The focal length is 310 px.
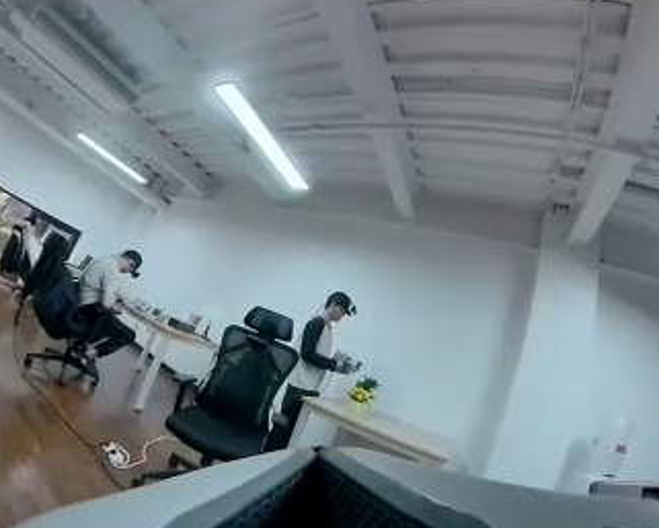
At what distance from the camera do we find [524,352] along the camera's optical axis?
2030 mm

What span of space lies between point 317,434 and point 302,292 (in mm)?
1378

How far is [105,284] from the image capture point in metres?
2.032

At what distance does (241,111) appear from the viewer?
1.908 m

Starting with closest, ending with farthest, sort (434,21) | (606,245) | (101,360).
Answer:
1. (434,21)
2. (606,245)
3. (101,360)

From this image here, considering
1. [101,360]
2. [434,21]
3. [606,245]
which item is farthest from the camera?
[101,360]

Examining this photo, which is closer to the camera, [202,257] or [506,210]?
[506,210]

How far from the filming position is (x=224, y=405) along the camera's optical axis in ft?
5.311

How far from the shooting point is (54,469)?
951mm

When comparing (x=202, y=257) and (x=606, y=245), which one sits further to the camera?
(x=202, y=257)

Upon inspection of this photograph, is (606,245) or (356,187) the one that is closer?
(606,245)

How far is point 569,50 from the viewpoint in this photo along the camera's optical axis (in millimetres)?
1242

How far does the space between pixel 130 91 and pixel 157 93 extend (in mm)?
338

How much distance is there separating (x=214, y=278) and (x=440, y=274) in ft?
8.556

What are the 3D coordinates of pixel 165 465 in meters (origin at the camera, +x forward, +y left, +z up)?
(1.481, 0.963, -1.177)

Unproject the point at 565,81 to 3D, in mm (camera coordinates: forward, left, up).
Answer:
(1411, -1342, 1056)

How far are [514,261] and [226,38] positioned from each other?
9.445 ft

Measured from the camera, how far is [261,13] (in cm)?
171.9

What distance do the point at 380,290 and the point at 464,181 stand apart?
1224 mm

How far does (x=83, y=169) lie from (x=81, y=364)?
3512mm

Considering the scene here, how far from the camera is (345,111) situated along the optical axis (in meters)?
2.381

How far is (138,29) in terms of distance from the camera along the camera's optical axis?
180.1cm

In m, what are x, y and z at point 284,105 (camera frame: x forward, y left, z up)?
(2.536, 0.382, 1.374)
